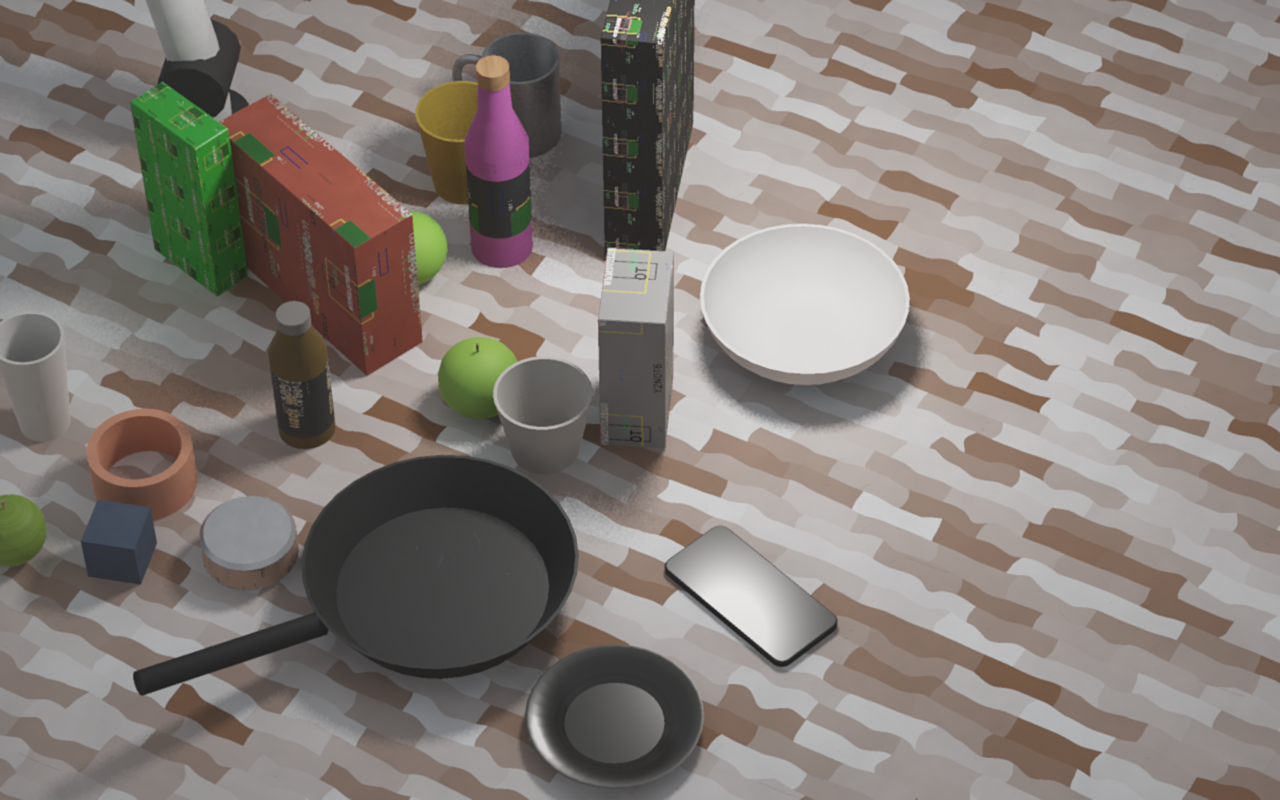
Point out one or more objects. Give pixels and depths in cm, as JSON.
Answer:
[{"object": "box", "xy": [190, 188], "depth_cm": 292.3}, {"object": "plate", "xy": [614, 716], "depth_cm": 267.1}]

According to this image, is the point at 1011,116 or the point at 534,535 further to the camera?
the point at 1011,116

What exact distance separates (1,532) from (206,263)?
1.219 ft

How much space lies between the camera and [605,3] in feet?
10.823

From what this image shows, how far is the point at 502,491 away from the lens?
2812 mm

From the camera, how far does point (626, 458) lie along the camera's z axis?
287.2cm

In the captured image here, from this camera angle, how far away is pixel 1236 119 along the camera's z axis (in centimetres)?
317.4

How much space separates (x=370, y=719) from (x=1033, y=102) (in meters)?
0.992

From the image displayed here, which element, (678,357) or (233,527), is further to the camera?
(678,357)

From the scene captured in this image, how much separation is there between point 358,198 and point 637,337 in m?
0.295

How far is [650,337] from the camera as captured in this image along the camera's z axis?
9.098 ft

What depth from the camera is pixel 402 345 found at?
2.952 metres

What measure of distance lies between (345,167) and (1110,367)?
28.84 inches

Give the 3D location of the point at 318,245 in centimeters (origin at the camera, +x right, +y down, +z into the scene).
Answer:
(-29.2, -14.1, 287.7)

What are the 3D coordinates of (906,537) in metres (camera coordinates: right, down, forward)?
(0.237, 0.122, 2.808)

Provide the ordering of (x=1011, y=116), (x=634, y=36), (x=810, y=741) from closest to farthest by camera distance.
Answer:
(x=810, y=741) < (x=634, y=36) < (x=1011, y=116)

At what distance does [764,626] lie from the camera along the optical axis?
273.0 centimetres

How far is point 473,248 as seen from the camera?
304.0cm
